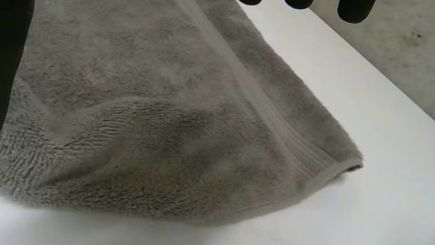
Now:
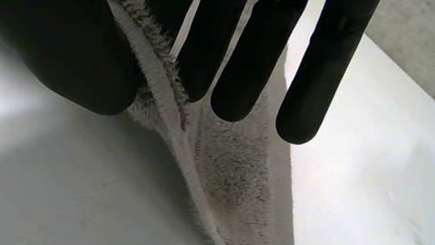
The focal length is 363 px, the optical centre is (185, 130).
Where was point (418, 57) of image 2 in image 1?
out of view
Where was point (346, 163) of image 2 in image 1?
[370, 241]
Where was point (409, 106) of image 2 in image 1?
out of view
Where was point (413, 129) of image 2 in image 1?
out of view
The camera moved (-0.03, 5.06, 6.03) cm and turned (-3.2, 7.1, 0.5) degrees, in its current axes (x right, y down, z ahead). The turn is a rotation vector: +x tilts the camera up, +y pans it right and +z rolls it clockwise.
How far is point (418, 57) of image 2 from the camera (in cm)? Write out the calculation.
Match in image 1: out of view, so can't triangulate
Estimated depth ≈ 54.8 cm
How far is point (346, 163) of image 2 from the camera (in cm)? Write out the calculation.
Match in image 1: (370, 241)
Lens distortion: small
Without the rotation = (370, 241) rotated by (3.2, -7.1, -0.5) degrees = (315, 213)
Disparity in y = 213 - 163 = 50 px
Pixels from centre = 213 - 130 = 83 px
Depth = (focal length · move down - pixels from centre · move ahead) / disparity = (363 · 5.06 - 83 · 6.03) / 50 = (1836.78 - 500.49) / 50 = 1336.29 / 50 = 26.7 cm
